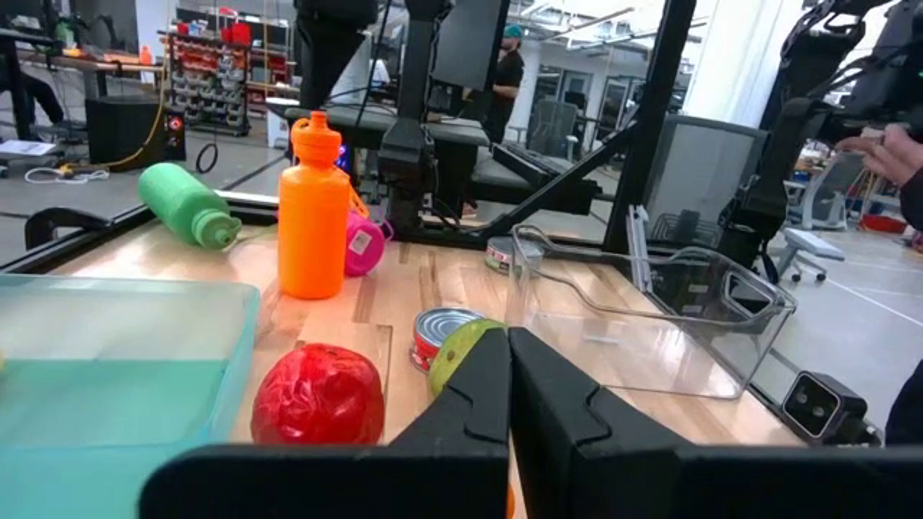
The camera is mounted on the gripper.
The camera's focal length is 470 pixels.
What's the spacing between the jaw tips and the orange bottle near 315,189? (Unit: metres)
approx. 0.410 metres
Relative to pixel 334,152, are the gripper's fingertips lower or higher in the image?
lower
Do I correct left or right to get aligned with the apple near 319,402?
left
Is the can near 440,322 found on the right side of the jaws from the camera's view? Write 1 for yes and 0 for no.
0
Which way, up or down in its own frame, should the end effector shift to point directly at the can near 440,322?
down
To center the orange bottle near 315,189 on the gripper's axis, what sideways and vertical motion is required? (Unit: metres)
left 0.164 metres / down 0.034 metres
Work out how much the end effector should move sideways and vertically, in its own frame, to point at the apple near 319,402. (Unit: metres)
left 0.095 metres / down 0.112 metres
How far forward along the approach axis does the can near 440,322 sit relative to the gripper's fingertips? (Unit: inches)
approx. 11.8 inches
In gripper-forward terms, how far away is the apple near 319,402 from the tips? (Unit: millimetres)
approx. 130 millimetres
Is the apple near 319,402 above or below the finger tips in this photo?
below
